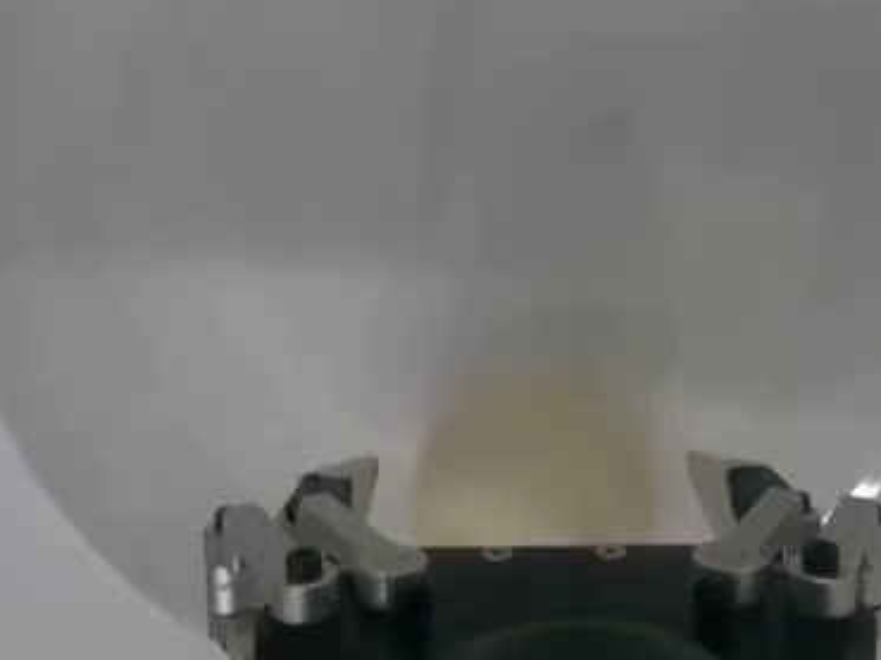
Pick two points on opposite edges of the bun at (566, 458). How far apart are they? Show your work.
True span ≈ 7.6 cm
Opposite edges: (420, 458), (651, 458)
Span in pixels = 651 - 420 = 231 px
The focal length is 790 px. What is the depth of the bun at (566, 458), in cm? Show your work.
Distance from the camera = focal length · true span / span in pixels = 790 · 7.6 / 231 = 26.0 cm
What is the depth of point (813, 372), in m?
0.26
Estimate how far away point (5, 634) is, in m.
0.24
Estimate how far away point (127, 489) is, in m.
0.24
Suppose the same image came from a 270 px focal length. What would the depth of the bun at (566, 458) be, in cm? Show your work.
Distance from the camera = focal length · true span / span in pixels = 270 · 7.6 / 231 = 8.9 cm
